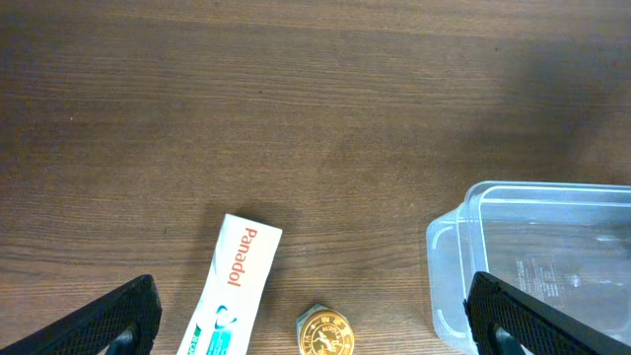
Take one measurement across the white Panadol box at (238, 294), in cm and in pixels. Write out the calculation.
Real size ≈ 4.5 cm
Opposite edges: (205, 284), (259, 301)
Size in the image = √((259 − 205)² + (301 − 284)²) = 57 px
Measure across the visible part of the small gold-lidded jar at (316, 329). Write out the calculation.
Real size ≈ 3.9 cm
Opposite edges: (298, 329), (351, 329)
Size in the image = 351 − 298 = 53 px
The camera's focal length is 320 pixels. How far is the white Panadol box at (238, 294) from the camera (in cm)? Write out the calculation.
Depth = focal length × real size / size in the image = 320 × 4.5 / 57 = 25.3 cm
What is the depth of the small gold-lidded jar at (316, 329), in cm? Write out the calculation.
Depth = focal length × real size / size in the image = 320 × 3.9 / 53 = 23.5 cm
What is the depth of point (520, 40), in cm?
40.8
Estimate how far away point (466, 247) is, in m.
0.23
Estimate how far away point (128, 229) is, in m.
0.29
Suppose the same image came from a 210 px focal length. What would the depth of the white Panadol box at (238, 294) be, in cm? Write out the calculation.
Depth = focal length × real size / size in the image = 210 × 4.5 / 57 = 16.6 cm
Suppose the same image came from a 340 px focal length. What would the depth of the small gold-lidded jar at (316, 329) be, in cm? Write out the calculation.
Depth = focal length × real size / size in the image = 340 × 3.9 / 53 = 25.0 cm
